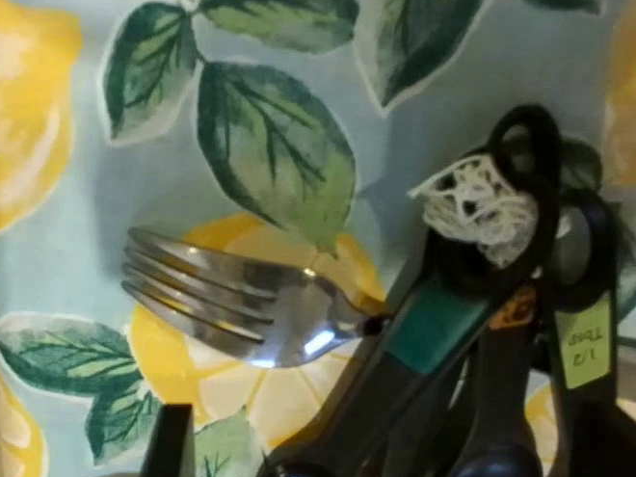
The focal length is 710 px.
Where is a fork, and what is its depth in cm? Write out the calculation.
Pixel: (299, 316)
Edges: (123, 277), (362, 337)
Span in the image = √((362 - 123)² + (337 - 277)²) = 246 px
True span ≈ 6.8 cm
Distance from the camera = focal length · true span / span in the image = 710 · 6.8 / 246 = 19.6 cm
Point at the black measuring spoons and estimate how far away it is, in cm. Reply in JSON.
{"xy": [496, 397], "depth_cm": 20.0}
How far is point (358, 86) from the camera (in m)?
0.172
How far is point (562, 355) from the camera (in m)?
0.193
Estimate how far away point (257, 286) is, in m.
0.184
